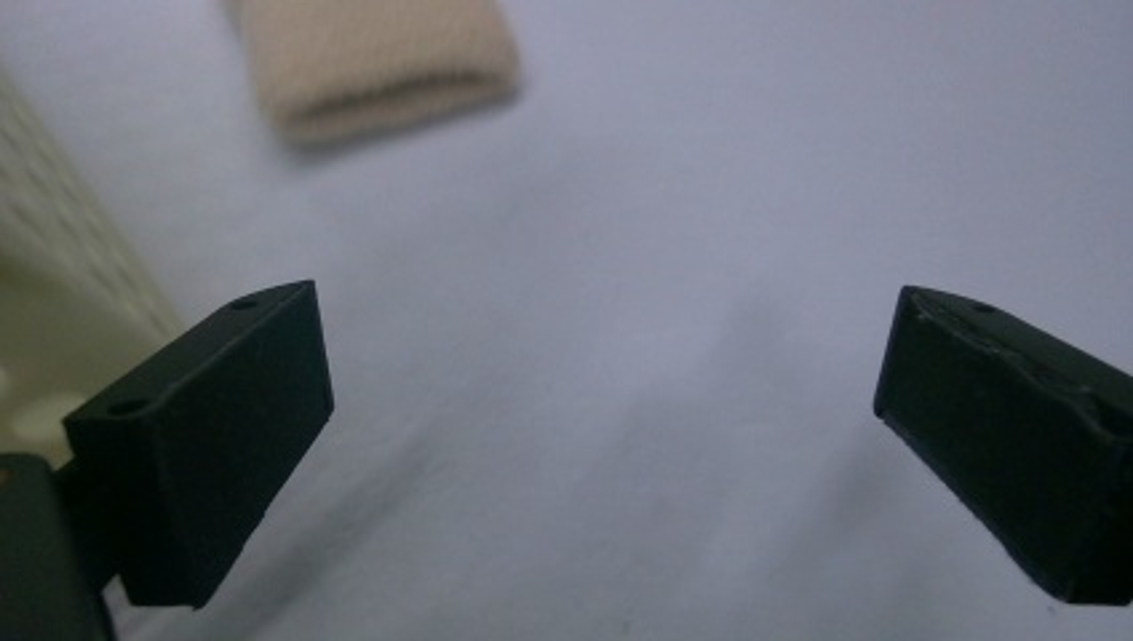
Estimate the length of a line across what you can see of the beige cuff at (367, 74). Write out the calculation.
Physical size: about 7.3 cm
Edges: (249, 74), (519, 74)
Size in pixels = 519 - 249 = 270 px
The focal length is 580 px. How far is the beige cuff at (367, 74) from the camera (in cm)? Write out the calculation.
Distance from the camera = focal length * physical size / size in pixels = 580 * 7.3 / 270 = 15.7 cm
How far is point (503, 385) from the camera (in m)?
0.131
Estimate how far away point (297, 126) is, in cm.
15.9
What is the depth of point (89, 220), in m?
0.127
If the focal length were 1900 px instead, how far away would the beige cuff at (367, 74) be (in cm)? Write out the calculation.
Distance from the camera = focal length * physical size / size in pixels = 1900 * 7.3 / 270 = 51.4 cm
